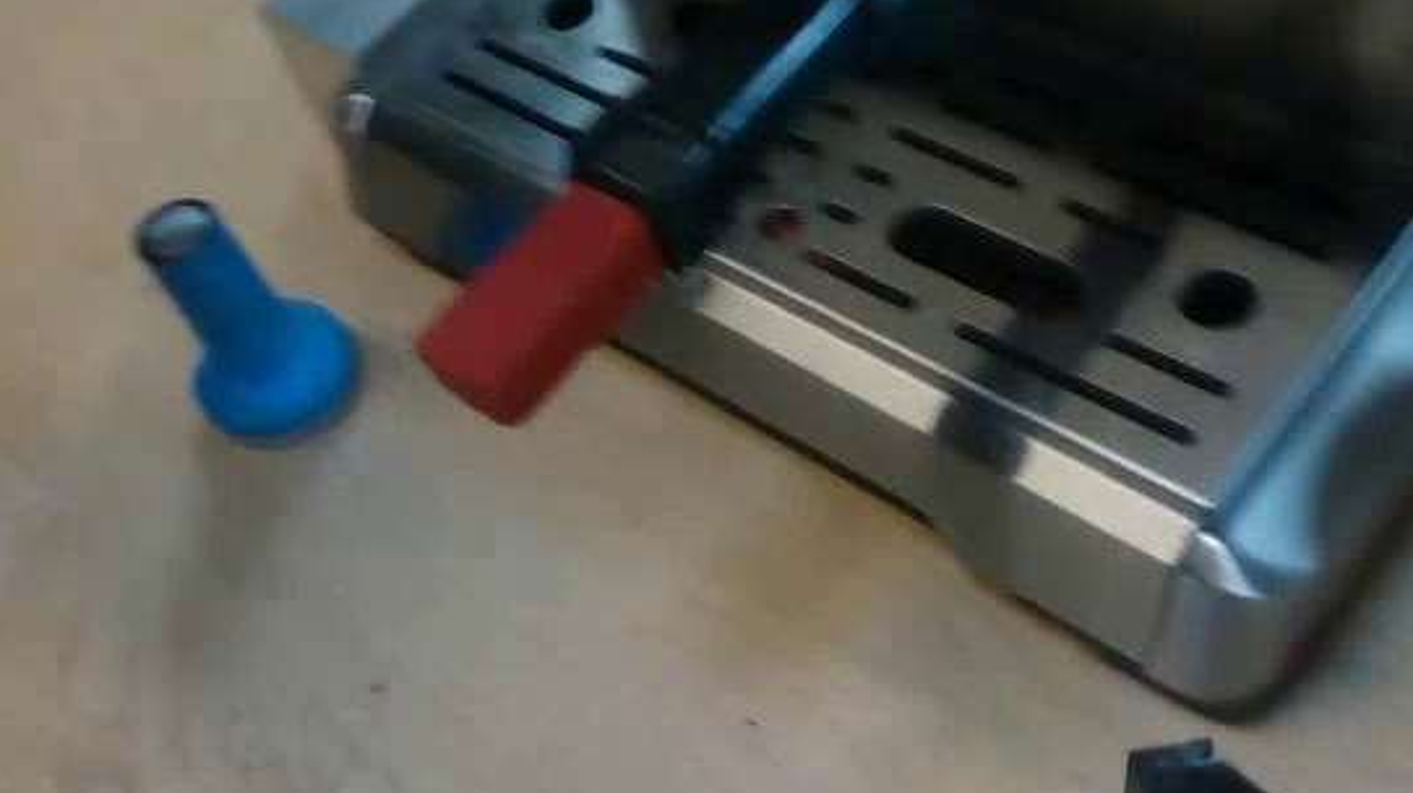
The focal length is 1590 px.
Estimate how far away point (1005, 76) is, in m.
0.43
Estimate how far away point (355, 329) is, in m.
0.51
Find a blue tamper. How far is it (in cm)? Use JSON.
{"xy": [251, 340], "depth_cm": 46.9}
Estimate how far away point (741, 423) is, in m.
0.46
